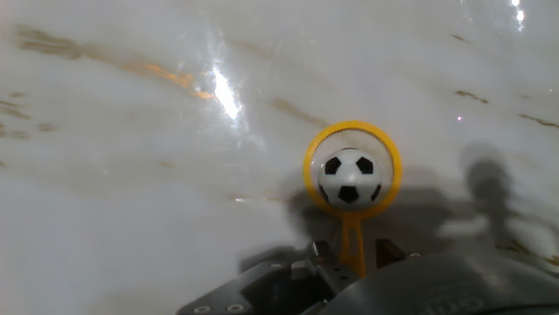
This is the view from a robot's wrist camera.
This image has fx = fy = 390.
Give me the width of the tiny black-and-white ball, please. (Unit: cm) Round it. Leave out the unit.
3

